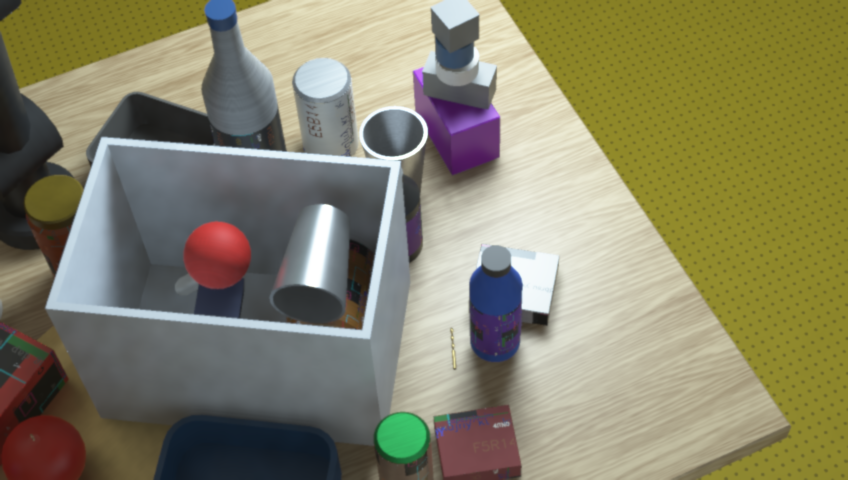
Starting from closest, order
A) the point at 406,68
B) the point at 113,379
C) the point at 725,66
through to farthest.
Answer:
the point at 113,379
the point at 406,68
the point at 725,66

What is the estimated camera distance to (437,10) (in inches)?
57.37

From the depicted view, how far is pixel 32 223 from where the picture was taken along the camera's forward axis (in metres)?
1.414

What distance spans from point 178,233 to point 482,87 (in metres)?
0.370

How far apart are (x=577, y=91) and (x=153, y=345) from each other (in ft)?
5.670

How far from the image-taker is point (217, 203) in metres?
1.419

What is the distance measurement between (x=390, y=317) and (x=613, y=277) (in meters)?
0.286

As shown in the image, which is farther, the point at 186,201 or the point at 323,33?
the point at 323,33

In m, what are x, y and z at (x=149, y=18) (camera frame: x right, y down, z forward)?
(-0.605, -0.488, 3.024)

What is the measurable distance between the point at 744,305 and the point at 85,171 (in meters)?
1.384

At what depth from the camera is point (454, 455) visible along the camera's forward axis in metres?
1.366

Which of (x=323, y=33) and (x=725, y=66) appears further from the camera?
(x=725, y=66)

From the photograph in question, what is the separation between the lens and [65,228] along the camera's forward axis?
55.43 inches

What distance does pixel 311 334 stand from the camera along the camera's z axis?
122.8 cm

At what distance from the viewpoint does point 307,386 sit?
4.310 ft

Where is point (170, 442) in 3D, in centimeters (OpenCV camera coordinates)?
(-25.1, 20.1, 135.9)

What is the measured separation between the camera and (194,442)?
1.404 meters
